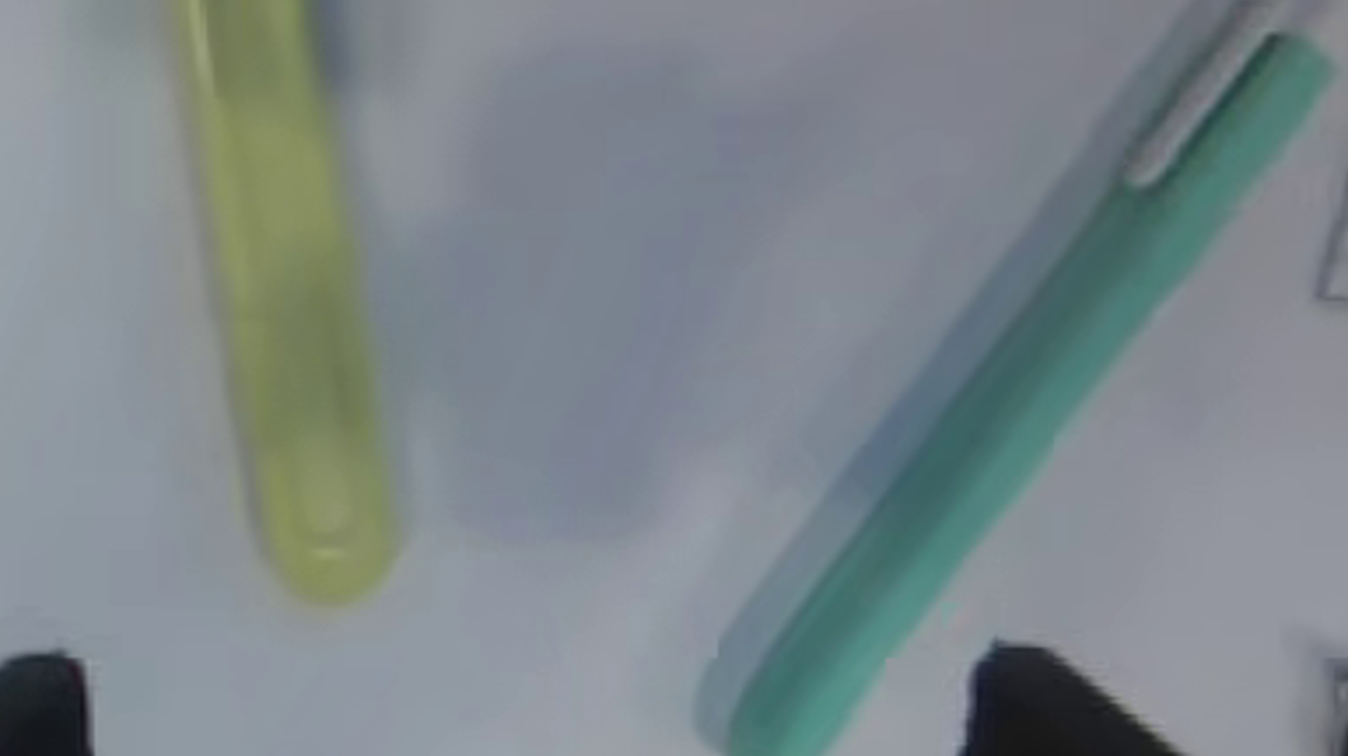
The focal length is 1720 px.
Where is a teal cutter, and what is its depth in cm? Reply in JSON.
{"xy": [1024, 414], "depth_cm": 21.8}
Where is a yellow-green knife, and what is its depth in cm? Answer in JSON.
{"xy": [250, 134], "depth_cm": 19.2}
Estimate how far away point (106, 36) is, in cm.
19.2
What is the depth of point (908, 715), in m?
0.234
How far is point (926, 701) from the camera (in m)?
0.234
